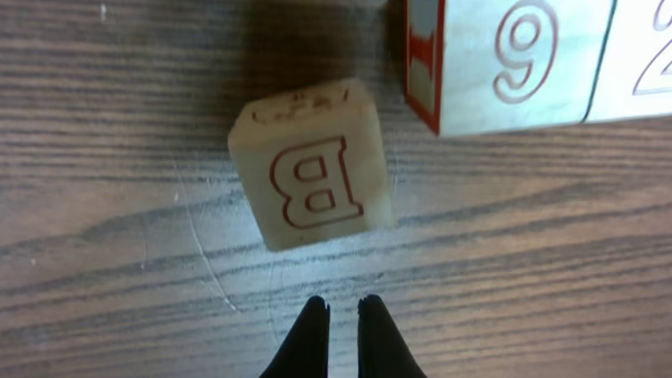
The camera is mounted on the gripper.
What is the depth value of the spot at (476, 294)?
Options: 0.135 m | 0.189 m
0.135 m
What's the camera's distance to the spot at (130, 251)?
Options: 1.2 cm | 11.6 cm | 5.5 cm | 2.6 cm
11.6 cm
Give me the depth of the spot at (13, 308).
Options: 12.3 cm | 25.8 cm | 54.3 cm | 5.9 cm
12.3 cm
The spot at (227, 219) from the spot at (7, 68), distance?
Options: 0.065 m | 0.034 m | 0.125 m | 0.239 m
0.065 m
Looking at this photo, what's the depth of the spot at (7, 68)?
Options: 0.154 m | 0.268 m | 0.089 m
0.089 m
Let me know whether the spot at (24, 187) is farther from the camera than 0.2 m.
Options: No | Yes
No
